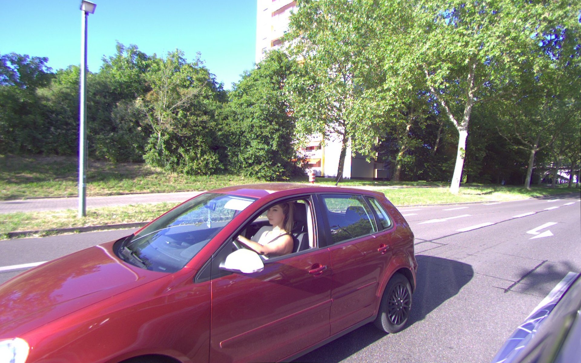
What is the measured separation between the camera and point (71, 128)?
1821 centimetres

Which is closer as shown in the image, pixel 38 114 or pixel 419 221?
pixel 419 221

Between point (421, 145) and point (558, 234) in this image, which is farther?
point (421, 145)

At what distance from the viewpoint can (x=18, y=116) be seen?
55.9 ft

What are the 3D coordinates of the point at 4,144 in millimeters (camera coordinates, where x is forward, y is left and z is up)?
(16879, 15835, 1836)

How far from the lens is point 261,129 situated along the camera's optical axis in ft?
73.6

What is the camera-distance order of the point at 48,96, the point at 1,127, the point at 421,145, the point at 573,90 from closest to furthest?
the point at 1,127 → the point at 573,90 → the point at 48,96 → the point at 421,145

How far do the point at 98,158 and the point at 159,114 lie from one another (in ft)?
15.7

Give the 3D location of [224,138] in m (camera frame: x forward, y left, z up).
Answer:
(21.99, 4.57, 2.78)

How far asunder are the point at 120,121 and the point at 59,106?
11.7ft

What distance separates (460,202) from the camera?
18.8 meters

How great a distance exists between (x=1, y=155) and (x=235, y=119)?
1376cm

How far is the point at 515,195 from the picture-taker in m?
25.5

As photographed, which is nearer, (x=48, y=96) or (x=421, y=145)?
(x=48, y=96)

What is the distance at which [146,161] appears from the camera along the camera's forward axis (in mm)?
19214

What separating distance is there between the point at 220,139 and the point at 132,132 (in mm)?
5652

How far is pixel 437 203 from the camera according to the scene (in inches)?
694

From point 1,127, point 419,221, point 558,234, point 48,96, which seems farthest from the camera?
point 48,96

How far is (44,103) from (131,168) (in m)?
6.49

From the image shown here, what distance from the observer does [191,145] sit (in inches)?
795

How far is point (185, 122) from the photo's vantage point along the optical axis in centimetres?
2015

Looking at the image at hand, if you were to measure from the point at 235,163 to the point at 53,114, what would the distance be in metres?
11.2

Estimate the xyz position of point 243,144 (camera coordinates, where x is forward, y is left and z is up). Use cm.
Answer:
(2226, 323, 242)
